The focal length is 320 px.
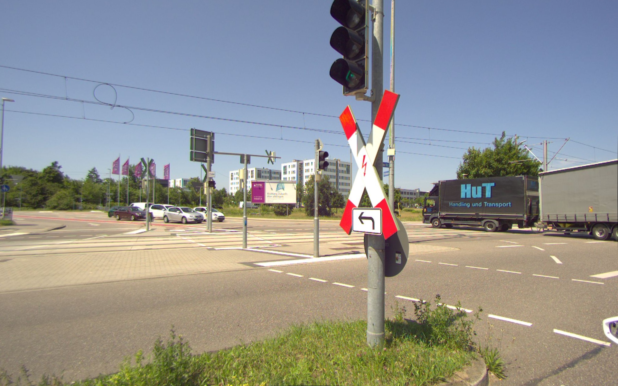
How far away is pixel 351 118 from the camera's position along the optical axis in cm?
306

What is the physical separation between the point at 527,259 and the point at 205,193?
1850 centimetres

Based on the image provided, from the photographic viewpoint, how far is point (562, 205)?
57.9ft

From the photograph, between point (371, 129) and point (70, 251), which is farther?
point (70, 251)

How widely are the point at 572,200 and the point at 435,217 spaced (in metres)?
9.86

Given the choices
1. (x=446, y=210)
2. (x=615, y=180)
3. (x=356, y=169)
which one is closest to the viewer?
(x=356, y=169)

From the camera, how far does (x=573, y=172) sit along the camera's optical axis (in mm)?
16992

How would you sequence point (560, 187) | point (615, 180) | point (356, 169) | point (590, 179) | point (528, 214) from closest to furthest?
point (356, 169) < point (615, 180) < point (590, 179) < point (560, 187) < point (528, 214)

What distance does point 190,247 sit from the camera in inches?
459

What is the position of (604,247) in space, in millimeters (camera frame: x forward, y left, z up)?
(11353, -10498, -1798)

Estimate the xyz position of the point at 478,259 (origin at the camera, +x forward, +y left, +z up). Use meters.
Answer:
(8.59, -4.54, -1.68)

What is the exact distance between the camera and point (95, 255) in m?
9.66

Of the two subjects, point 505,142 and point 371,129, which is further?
point 505,142

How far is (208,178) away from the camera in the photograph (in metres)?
21.7

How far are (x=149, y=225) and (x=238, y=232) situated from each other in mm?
9373

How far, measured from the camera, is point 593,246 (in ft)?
37.9

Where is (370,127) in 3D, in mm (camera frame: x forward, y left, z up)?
(2901, -544, 598)

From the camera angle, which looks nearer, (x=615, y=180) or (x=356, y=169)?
(x=356, y=169)

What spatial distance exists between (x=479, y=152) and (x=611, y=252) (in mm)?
30659

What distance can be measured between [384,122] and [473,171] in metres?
40.4

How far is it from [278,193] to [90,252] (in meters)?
47.1

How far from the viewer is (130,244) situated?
41.6 ft

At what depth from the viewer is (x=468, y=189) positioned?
23.5m
